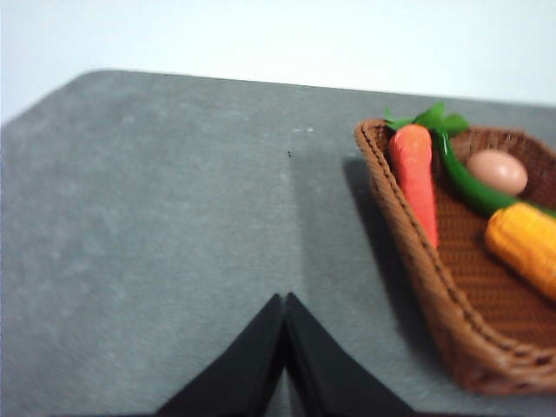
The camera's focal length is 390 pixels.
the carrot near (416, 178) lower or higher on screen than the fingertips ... higher
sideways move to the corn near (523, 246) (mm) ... 174 to the right
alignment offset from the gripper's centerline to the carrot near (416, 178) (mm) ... 116 to the right; 26 down
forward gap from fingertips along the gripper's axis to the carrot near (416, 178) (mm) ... 232
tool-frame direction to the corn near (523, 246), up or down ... down
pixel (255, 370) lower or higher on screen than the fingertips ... lower
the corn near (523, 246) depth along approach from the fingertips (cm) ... 15.8
